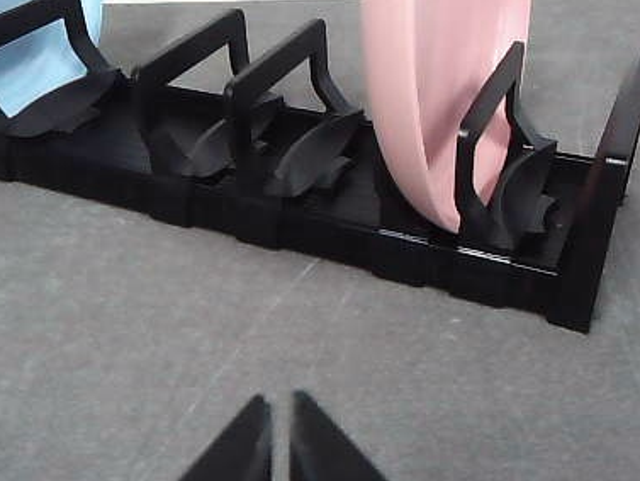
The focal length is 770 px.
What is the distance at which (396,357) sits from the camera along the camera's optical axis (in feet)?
1.008

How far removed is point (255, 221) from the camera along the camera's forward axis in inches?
14.40

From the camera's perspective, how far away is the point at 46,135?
44.3cm

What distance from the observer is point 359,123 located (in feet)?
1.419

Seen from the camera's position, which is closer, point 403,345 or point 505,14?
point 403,345

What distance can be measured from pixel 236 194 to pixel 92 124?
0.498 ft

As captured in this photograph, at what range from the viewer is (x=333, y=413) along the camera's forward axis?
0.928 feet

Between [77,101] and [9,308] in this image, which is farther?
[77,101]

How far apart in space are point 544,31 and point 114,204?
1.258ft

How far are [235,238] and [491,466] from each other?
0.170 metres

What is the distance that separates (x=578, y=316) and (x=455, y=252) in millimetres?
55

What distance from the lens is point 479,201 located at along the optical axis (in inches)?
13.09

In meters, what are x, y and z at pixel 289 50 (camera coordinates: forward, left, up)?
(0.389, 0.016, 0.097)

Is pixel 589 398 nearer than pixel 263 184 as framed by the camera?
Yes

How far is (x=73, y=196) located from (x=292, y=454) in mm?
336

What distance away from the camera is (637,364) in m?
0.305

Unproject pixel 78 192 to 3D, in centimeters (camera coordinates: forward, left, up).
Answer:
(40.9, 13.0, 2.6)

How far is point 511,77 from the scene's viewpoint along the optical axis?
367 millimetres

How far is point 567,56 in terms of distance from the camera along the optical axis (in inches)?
22.40

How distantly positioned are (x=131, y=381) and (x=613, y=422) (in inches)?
7.01

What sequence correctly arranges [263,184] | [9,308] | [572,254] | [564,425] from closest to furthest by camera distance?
1. [564,425]
2. [572,254]
3. [9,308]
4. [263,184]

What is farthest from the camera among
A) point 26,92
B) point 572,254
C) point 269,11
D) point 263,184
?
point 269,11

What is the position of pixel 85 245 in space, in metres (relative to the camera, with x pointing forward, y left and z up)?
(0.373, 0.116, -0.003)
